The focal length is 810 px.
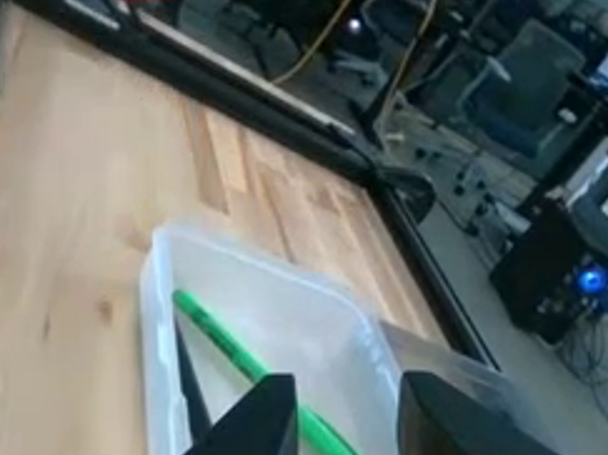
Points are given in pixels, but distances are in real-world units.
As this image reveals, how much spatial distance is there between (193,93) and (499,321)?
110.71 inches

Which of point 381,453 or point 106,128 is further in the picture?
point 106,128

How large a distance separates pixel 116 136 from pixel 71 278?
0.194 m

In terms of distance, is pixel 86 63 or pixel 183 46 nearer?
pixel 86 63

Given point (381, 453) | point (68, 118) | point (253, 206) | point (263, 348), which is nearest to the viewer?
point (381, 453)

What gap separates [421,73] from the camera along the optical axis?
4.159 meters

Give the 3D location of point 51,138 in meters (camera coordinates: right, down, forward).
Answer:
(-0.155, -0.054, 0.500)

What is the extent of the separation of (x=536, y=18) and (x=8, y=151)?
3987mm

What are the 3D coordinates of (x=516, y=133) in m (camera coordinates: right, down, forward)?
(1.030, -0.451, 4.037)

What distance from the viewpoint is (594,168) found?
3559 mm

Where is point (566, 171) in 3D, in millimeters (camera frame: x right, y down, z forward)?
(1195, -252, 3778)

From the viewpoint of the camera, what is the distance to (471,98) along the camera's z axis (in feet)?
13.309

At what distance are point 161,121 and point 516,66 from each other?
3548 mm

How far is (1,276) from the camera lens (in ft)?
1.181

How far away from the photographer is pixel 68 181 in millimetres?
470

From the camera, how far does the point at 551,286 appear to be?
339.8 centimetres

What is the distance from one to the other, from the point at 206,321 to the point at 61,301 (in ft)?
0.223

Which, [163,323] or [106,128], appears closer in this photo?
[163,323]

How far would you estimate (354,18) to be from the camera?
4.087m

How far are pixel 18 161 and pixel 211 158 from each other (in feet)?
0.654

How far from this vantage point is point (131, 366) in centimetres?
36.1

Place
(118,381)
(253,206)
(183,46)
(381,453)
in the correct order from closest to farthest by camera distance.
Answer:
(118,381), (381,453), (253,206), (183,46)

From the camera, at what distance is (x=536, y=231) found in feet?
11.622
